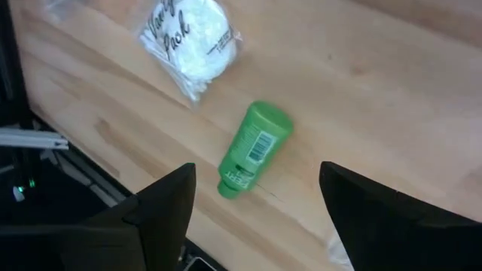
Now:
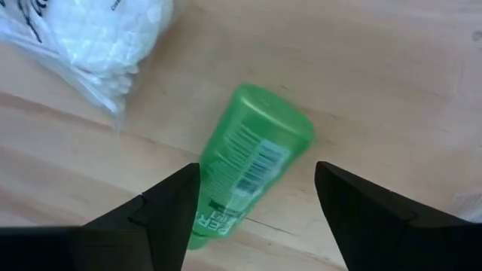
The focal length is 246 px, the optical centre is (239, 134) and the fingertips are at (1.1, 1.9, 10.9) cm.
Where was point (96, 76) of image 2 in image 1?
[190, 81]
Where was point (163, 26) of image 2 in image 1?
[229, 63]
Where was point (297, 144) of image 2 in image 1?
[281, 134]
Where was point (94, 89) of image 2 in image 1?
[187, 87]
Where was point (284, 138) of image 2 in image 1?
[273, 131]
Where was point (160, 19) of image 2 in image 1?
[228, 61]
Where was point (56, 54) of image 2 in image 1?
[174, 66]
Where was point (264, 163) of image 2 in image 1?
[263, 143]
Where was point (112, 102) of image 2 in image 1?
[193, 95]
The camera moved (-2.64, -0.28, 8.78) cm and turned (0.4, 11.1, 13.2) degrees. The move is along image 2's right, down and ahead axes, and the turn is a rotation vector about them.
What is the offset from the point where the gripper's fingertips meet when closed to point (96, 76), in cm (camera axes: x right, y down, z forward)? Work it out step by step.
Same point in image 1: (190, 81)
Lens distortion: small
With the camera's turn undone = (190, 81) rotated by (-0.4, -11.1, -13.2) degrees = (127, 98)
Disparity in x = 127 − 96 = 31 px
Pixels from centre = 127 − 239 = -112 px
Depth = (focal length × move right − pixels from centre × move ahead) ÷ disparity = (246 × (-2.64) − (-112) × 8.78) ÷ 31 = (-649.44 − (-983.36)) ÷ 31 = 333.92 ÷ 31 = 10.8 cm
Right of the camera = (x − centre x) × depth ÷ focal length = (96 − 239) × 10.8 ÷ 246 = -6.3 cm
Down from the camera = (y − centre y) × depth ÷ focal length = (76 − 134) × 10.8 ÷ 246 = -2.5 cm
From the fingertips = (right, down, depth) − fingertips = (-6.3, -2.5, 10.8) − (1.1, 1.9, 10.9) = (-7.4, -4.4, -0.1) cm
Between the fingers? no
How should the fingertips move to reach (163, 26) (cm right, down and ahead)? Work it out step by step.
Same point in image 1: (229, 63)
Lens distortion: small
With the camera's turn undone = (229, 63) rotated by (-0.4, -11.1, -13.2) degrees = (164, 72)
Disparity in y = 72 − 26 = 46 px
Pixels from centre = 72 − 134 = -62 px
Depth = (focal length × move down − pixels from centre × move ahead) ÷ disparity = (246 × (-0.28) − (-62) × 8.78) ÷ 46 = (-68.88 − (-544.36)) ÷ 46 = 475.48 ÷ 46 = 10.3 cm
Right of the camera = (x − centre x) × depth ÷ focal length = (163 − 239) × 10.3 ÷ 246 = -3.2 cm
Down from the camera = (y − centre y) × depth ÷ focal length = (26 − 134) × 10.3 ÷ 246 = -4.5 cm
From the fingertips = (right, down, depth) − fingertips = (-3.2, -4.5, 10.3) − (1.1, 1.9, 10.9) = (-4.3, -6.4, -0.6) cm
Between the fingers? no
